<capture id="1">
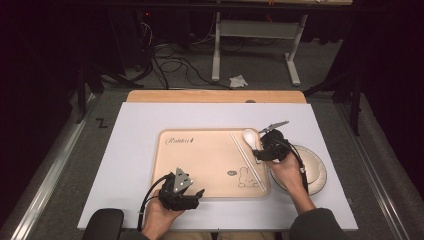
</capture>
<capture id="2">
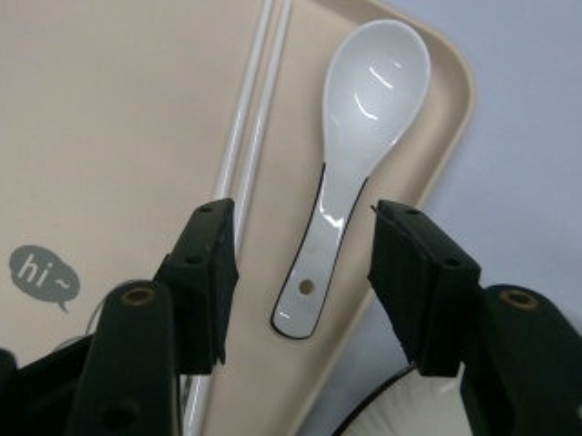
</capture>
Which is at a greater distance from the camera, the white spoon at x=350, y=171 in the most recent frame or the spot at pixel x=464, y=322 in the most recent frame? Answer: white spoon at x=350, y=171 in the most recent frame
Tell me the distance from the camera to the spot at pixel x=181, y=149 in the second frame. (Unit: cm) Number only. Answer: 17.0
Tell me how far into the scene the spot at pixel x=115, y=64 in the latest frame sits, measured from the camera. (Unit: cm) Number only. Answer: 17.8
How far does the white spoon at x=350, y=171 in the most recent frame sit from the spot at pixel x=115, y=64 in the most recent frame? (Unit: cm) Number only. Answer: 11.9
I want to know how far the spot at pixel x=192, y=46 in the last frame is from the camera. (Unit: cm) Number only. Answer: 18.3
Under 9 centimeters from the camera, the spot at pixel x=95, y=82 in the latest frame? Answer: no
